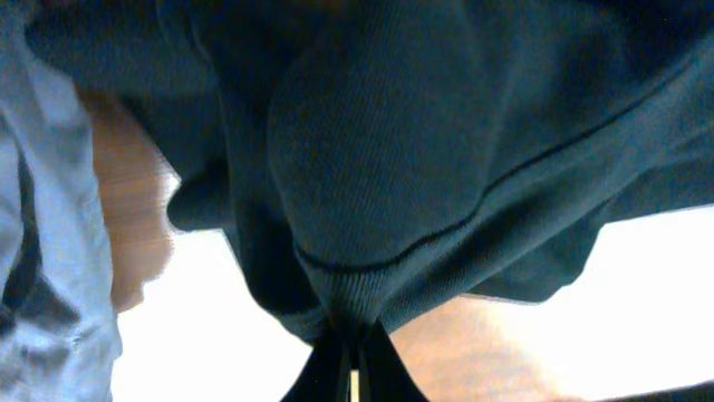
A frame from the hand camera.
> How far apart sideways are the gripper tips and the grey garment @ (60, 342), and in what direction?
Around 12.4 cm left.
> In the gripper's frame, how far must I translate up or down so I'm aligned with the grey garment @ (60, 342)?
Move 4.7 cm down.
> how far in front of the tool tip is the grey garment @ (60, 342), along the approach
Estimated 3.8 cm.
